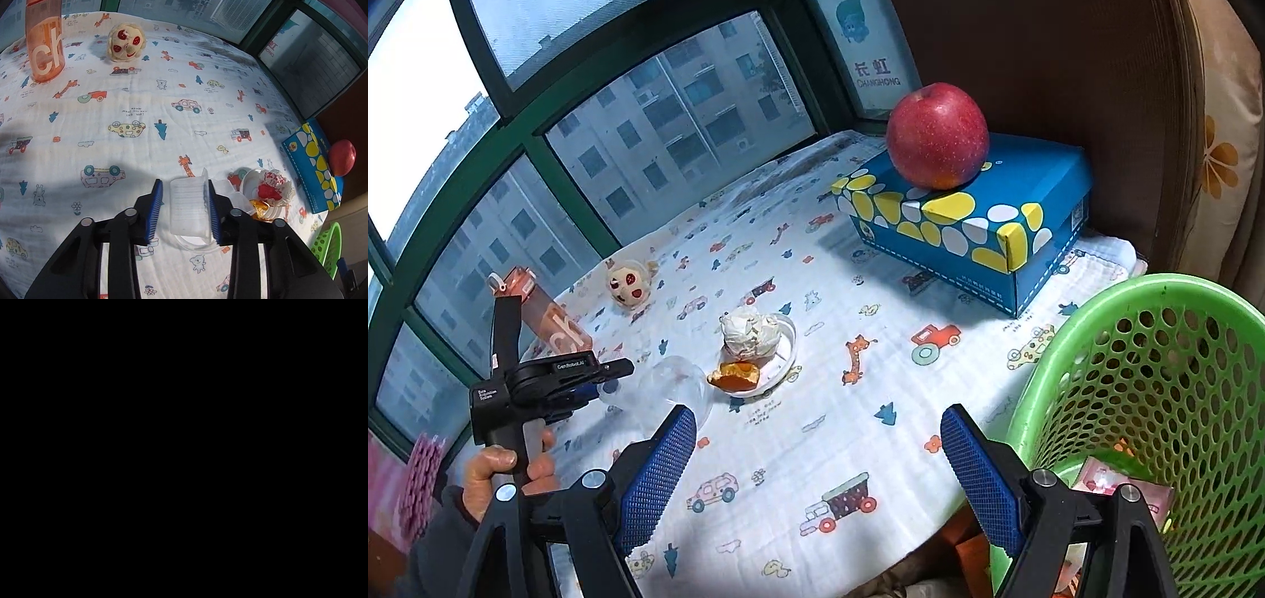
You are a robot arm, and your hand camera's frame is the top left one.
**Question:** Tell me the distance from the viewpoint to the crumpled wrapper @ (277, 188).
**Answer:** Around 168 mm.

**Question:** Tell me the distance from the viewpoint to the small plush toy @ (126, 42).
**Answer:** Around 199 mm.

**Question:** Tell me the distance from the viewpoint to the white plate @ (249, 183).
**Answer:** Around 209 mm.

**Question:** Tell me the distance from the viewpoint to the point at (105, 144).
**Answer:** Around 169 mm.

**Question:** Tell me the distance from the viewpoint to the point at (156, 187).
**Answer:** Around 107 mm.

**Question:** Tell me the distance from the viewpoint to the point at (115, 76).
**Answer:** Around 222 mm.

